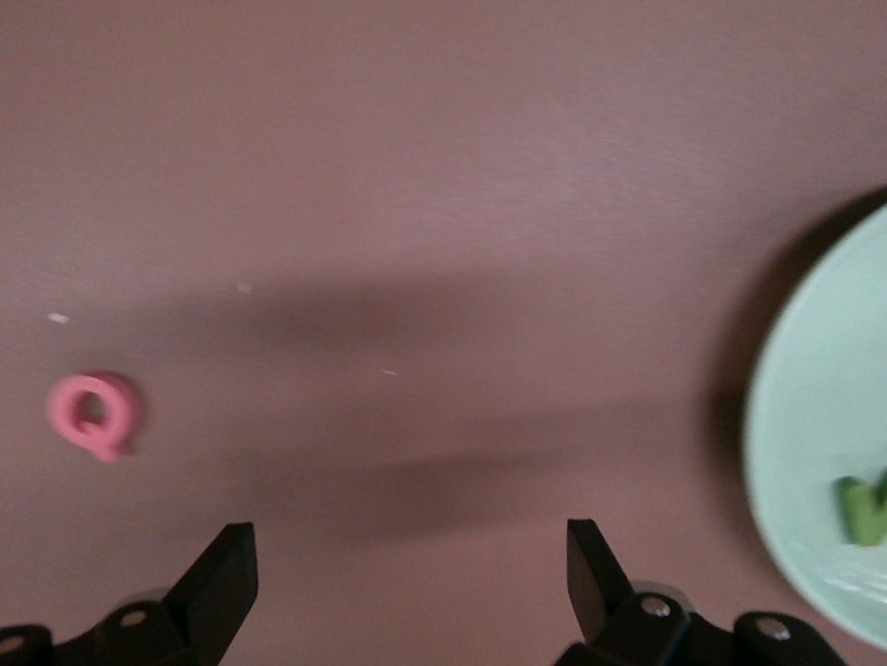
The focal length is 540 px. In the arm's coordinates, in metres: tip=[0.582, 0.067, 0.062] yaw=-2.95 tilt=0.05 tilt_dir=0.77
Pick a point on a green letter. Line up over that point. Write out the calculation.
Green letter: pixel (862, 509)
Going straight down, the gripper lands at: (427, 451)
Offset right in the picture ~ 0.178 m
Offset up in the picture ~ -0.021 m
Picture right, in the arm's axes = (cos(yaw), sin(yaw)) = (cos(-2.95), sin(-2.95)) = (-0.982, -0.190)
Picture up, in the arm's axes = (-sin(yaw), cos(yaw)) = (0.190, -0.982)
Move = offset right * picture right + offset up * picture up = 0.178 * (-0.982, -0.190) + (-0.021) * (0.190, -0.982) = (-0.179, -0.013) m
New position = tip + move = (0.582, 0.067) + (-0.179, -0.013) = (0.403, 0.054) m
Length of the move = sqrt((-0.179)**2 + (-0.013)**2) = 0.179 m
Lined up before the move (within 0.02 m)? 0.179 >= 0.02, so no
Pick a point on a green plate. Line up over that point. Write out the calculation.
Green plate: pixel (804, 458)
Going straight down, the gripper lands at: (427, 451)
Offset right in the picture ~ 0.157 m
Offset up in the picture ~ -0.002 m
Picture right, in the arm's axes = (cos(yaw), sin(yaw)) = (cos(-2.95), sin(-2.95)) = (-0.982, -0.190)
Picture up, in the arm's axes = (-sin(yaw), cos(yaw)) = (0.190, -0.982)
Move = offset right * picture right + offset up * picture up = 0.157 * (-0.982, -0.190) + (-0.002) * (0.190, -0.982) = (-0.155, -0.028) m
New position = tip + move = (0.582, 0.067) + (-0.155, -0.028) = (0.427, 0.039) m
Length of the move = sqrt((-0.155)**2 + (-0.028)**2) = 0.158 m
Lined up before the move (within 0.02 m)? 0.158 >= 0.02, so no
